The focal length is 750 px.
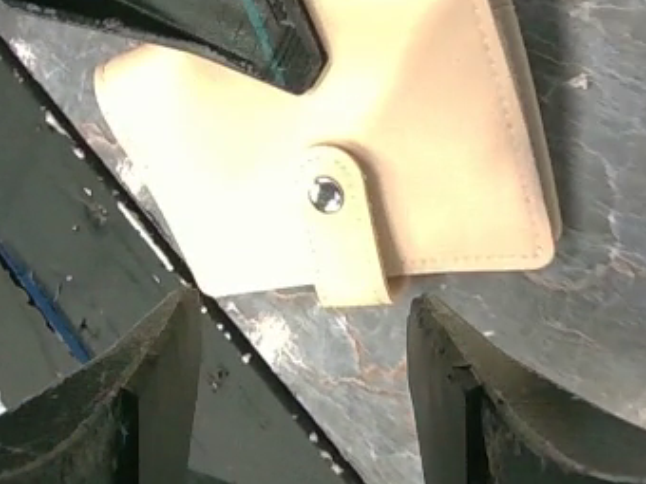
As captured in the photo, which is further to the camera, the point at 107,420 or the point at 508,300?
the point at 508,300

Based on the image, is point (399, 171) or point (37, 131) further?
point (37, 131)

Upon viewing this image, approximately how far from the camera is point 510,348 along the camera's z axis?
0.192m

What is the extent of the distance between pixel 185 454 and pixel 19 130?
0.190m

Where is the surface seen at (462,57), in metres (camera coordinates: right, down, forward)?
(0.030, -0.040, 0.159)

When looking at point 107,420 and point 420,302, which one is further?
point 420,302

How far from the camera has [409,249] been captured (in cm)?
18.6

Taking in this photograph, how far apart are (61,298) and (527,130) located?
0.191 meters

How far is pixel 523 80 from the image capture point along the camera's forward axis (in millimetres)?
163

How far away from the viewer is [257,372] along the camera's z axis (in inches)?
9.32

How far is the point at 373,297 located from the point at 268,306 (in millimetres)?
49

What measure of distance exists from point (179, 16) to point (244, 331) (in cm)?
10.6

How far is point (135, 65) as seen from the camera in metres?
0.190

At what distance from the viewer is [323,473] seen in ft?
0.752

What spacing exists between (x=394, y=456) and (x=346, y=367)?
2.9cm

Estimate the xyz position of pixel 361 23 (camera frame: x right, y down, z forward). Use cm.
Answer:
(0.9, -4.9, 16.5)

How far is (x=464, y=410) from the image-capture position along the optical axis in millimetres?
94

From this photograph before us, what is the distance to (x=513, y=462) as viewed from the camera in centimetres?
7.4

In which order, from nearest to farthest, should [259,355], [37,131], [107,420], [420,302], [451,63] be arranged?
1. [107,420]
2. [420,302]
3. [451,63]
4. [259,355]
5. [37,131]

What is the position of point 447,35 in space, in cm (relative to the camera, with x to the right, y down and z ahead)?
(2.7, -4.4, 15.8)

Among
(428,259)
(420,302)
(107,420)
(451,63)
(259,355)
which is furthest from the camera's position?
(259,355)

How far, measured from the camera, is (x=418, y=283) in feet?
0.663

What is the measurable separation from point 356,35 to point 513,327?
83mm
